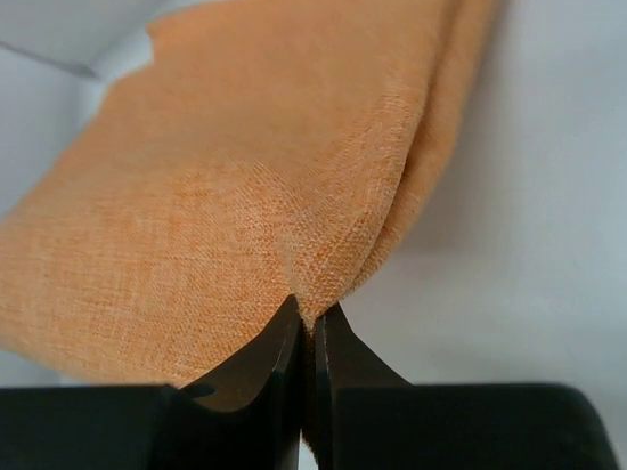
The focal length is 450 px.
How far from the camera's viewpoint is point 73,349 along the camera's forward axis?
0.189 meters

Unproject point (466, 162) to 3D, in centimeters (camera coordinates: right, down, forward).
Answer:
(8.0, -3.8, 23.3)

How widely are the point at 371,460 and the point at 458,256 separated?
0.702 feet

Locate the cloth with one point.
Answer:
[236,196]

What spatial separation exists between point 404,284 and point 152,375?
0.476 feet

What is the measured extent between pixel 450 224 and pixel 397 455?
0.713ft

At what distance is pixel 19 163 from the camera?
75.0 cm

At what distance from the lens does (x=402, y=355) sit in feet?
0.825

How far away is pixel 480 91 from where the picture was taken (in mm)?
230

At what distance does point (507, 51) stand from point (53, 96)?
0.805m

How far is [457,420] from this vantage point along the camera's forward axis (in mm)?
32

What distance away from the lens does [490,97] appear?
0.740ft

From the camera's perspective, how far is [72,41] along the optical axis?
0.717 m

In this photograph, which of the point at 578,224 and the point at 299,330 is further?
the point at 578,224

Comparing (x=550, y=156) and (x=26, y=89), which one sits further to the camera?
(x=26, y=89)

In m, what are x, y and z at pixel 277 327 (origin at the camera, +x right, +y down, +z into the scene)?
(-0.009, 0.023, 0.111)

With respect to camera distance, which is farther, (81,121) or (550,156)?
(81,121)

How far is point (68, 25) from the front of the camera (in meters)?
0.670
